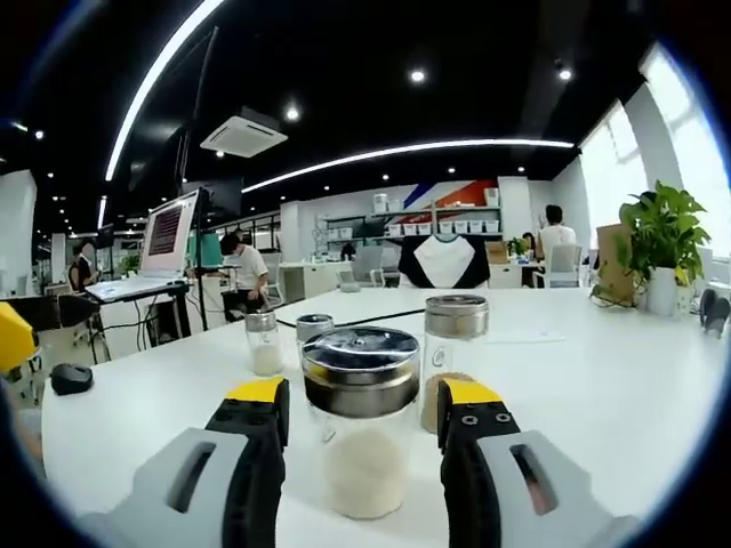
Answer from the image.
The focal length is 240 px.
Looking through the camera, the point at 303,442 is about 0.6 feet away.
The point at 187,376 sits 0.8 feet from the camera.
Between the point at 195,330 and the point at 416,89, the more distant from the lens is the point at 416,89.
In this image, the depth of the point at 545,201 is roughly 12.6 feet.
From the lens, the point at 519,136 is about 9.2 feet away.
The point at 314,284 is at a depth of 11.1 feet.
